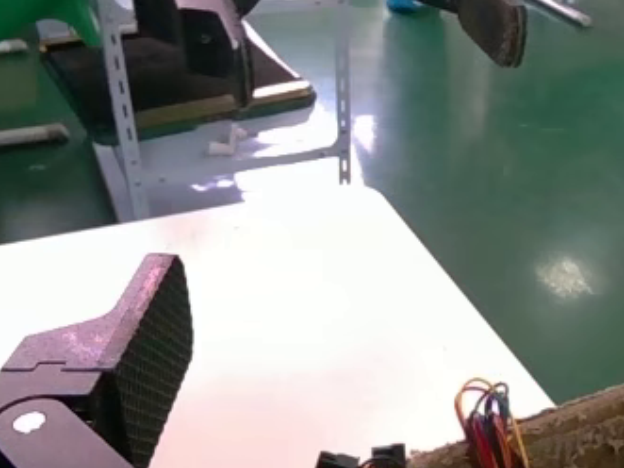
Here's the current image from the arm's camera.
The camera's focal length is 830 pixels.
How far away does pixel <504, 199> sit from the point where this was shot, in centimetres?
245 centimeters
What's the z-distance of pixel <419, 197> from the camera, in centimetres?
248 centimeters
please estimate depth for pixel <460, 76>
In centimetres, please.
324 centimeters
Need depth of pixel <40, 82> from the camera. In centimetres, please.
314 centimeters
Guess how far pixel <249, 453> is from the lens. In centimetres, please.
79 centimeters
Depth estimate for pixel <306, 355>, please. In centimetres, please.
90 centimeters
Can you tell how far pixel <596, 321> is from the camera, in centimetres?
197 centimeters
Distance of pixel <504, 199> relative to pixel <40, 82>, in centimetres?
178 centimeters
